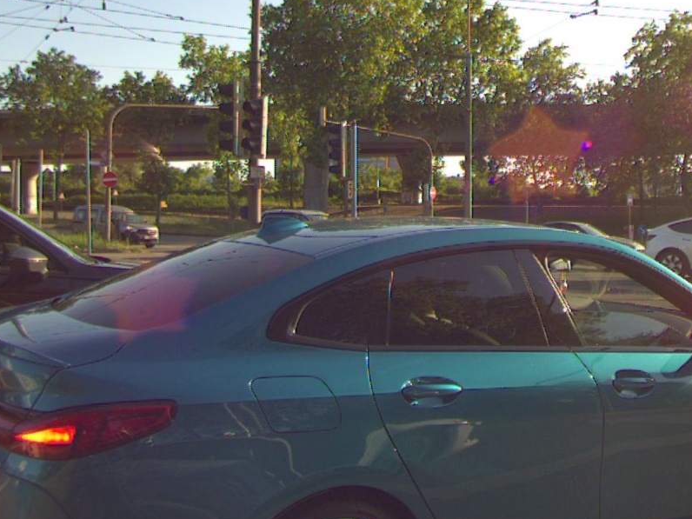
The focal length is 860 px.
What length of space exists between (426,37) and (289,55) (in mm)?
9760

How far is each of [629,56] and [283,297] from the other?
72857 mm

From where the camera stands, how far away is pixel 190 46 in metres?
53.5

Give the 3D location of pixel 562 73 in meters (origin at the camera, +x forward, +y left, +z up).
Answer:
(74.56, -19.29, 15.90)

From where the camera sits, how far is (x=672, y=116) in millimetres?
68912

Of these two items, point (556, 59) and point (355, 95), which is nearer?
point (355, 95)

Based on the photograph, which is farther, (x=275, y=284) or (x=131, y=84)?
(x=131, y=84)

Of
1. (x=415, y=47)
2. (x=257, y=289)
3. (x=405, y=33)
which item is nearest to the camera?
(x=257, y=289)

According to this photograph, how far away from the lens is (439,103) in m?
55.2

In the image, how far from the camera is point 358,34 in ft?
150

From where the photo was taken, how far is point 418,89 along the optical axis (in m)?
54.7

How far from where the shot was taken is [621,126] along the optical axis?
7113 cm

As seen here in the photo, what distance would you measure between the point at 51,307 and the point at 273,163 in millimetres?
68001

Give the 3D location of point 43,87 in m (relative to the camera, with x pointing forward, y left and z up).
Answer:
(72.87, 25.43, 13.97)

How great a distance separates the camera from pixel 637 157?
240 ft

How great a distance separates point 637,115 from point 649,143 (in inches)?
170

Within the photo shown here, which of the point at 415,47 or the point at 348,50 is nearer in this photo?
the point at 348,50

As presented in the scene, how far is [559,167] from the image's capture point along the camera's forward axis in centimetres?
7326

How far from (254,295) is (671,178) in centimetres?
7282

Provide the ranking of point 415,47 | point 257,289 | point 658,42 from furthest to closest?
1. point 658,42
2. point 415,47
3. point 257,289

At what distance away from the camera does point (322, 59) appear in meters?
45.3

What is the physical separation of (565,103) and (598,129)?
6.47 meters

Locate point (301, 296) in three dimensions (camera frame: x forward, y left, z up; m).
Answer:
(2.81, 0.14, -0.12)
